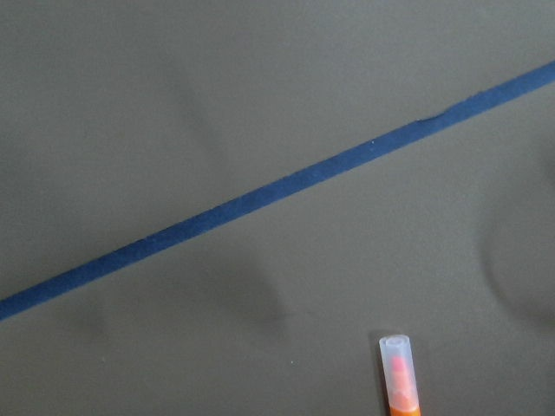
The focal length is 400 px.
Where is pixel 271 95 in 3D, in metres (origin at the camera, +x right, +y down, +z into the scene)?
(-0.003, -0.059, 0.208)

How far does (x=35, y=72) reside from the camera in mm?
203

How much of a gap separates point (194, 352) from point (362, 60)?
0.581 feet

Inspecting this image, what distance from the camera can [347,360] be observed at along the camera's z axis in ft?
0.718

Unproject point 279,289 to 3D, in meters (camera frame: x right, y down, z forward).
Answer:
(0.001, 0.043, 0.215)

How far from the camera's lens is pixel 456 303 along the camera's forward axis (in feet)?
0.718

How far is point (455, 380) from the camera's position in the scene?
0.727ft

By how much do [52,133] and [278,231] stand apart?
0.126 metres

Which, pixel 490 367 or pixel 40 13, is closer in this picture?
pixel 40 13

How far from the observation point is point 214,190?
0.690ft

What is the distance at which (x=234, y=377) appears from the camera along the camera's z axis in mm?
217

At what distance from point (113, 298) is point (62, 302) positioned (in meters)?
0.026

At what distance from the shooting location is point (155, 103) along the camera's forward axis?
206 mm

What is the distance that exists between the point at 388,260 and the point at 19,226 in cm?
19.4

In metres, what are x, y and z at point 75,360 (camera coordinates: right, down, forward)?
(-0.108, 0.080, 0.214)

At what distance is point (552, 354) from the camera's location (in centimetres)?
22.3

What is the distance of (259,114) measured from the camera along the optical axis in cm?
20.8

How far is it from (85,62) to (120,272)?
0.356ft

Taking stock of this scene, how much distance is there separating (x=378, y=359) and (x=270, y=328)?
61 millimetres
